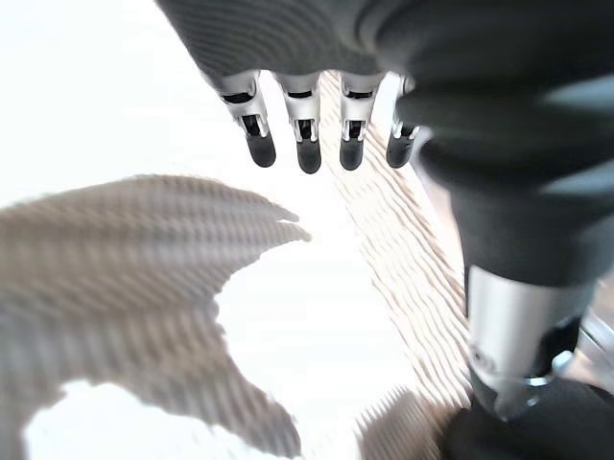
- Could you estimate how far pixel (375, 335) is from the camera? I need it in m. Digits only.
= 0.200
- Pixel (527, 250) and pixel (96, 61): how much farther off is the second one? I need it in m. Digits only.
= 0.075
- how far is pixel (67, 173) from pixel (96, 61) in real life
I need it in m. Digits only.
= 0.064
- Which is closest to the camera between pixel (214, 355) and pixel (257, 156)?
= pixel (214, 355)
